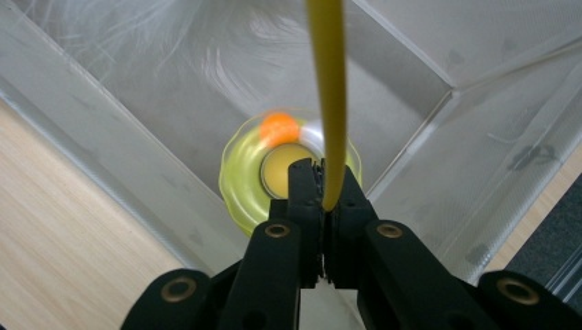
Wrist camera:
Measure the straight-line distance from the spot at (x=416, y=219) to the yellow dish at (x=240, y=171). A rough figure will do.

about 13 cm

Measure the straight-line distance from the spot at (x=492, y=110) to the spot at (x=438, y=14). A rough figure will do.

about 11 cm

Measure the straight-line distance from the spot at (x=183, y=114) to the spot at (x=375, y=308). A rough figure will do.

about 31 cm

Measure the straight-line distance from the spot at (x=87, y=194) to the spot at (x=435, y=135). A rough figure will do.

about 39 cm

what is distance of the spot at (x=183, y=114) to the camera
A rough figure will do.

about 33 cm

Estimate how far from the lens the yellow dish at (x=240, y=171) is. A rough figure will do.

about 17 cm

